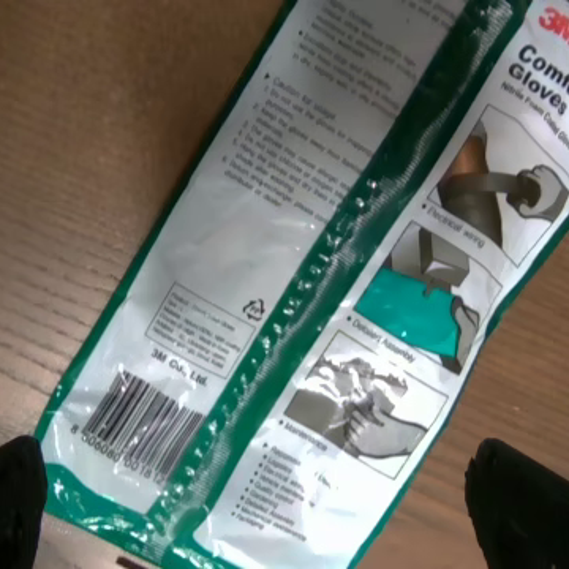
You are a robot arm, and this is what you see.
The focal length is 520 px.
Prompt: Determine the vertical component, in the gripper camera image, of the green glove pack @ column 430, row 119's offset from the gripper's pointing line. Tell me briefly.
Response: About 5 cm up.

Prompt: Would the gripper have to move left or right to meet the green glove pack @ column 430, row 119? Tell me briefly.
Response: Right, judging by the image.

Prompt: Is the barcode @ column 139, row 429 at a distance of less than 26 cm from the tips of the gripper fingers? (Y/N)
Response: Y

Prompt: Going 30 cm along the direction the fingers point: short of the green glove pack @ column 430, row 119 still? (Y/N)
Response: N

